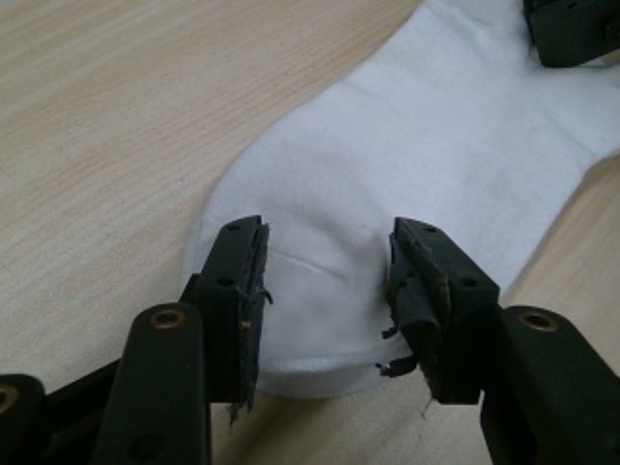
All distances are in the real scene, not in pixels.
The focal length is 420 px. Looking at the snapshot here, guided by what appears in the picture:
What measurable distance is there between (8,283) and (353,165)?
9.4 centimetres

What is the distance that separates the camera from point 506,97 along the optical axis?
15.2cm

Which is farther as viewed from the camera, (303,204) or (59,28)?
(59,28)

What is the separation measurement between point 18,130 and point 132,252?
0.052 meters

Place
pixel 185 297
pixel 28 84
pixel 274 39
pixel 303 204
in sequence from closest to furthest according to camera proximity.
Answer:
pixel 185 297
pixel 303 204
pixel 28 84
pixel 274 39

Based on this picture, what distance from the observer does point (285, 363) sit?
0.091m

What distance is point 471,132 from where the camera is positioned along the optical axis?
0.460 ft

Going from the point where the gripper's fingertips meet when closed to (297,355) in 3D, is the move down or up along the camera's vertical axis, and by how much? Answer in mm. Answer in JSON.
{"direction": "down", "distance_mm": 20}

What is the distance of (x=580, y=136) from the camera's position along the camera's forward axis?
149 mm

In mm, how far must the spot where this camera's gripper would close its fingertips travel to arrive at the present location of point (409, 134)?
49

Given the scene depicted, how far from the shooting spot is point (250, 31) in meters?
0.153

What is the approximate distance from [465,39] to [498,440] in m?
0.142

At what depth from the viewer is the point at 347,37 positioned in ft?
0.531

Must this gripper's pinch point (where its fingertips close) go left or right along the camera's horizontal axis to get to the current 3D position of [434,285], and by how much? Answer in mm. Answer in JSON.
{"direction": "right", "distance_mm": 18}

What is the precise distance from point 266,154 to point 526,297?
8.4cm

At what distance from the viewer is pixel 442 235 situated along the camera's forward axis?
90 mm

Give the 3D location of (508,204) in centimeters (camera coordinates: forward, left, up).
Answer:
(12.7, -5.9, 0.8)

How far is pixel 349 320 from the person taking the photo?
97 millimetres

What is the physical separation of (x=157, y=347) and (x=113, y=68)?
0.111 meters

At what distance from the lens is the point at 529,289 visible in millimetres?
126

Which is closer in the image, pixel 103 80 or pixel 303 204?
pixel 303 204

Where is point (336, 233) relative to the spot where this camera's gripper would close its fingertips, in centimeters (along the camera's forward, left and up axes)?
(-1.0, -0.1, 0.7)

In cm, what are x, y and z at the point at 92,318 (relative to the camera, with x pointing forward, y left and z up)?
(10.3, 5.5, -2.2)

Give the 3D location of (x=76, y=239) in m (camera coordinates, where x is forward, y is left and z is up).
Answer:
(0.110, 0.063, -0.002)

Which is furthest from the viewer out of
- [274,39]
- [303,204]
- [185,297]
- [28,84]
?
[274,39]

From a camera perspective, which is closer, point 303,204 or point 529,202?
point 303,204

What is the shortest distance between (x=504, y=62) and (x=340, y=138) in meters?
0.085
